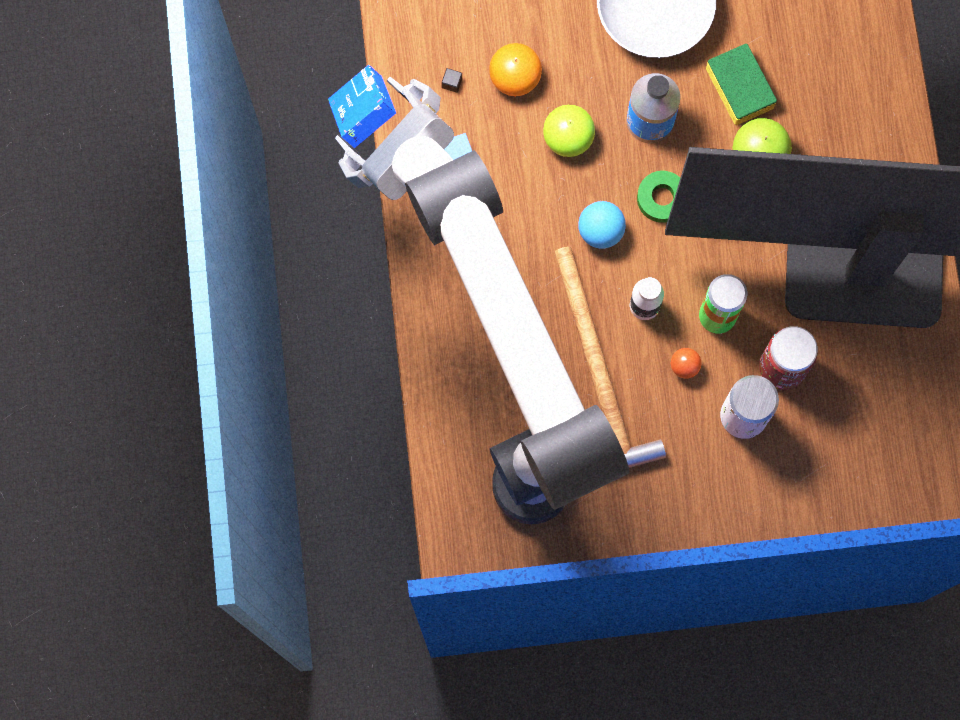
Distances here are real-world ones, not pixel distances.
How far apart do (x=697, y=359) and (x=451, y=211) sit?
59.0 centimetres

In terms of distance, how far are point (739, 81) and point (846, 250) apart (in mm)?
287

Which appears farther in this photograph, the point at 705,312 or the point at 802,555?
the point at 705,312

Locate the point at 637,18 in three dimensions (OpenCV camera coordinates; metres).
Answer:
(0.230, -0.498, 3.021)

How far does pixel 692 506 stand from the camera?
9.412ft

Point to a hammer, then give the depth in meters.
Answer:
(599, 363), 2.887 meters

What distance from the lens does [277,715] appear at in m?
3.410

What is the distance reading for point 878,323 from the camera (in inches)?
114.78

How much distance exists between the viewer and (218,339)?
251.8 centimetres

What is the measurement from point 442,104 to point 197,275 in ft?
2.169

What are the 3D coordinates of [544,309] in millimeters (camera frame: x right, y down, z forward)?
(91, -71, 2931)

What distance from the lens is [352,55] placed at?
3.659m

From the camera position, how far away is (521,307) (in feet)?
7.653

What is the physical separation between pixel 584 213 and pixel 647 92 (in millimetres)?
190

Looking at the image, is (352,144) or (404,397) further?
(404,397)

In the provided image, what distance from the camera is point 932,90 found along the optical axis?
3640 millimetres

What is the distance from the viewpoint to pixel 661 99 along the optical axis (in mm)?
2863

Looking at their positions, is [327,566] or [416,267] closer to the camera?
[416,267]

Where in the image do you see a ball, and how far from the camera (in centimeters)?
(686,363), 287.0 centimeters
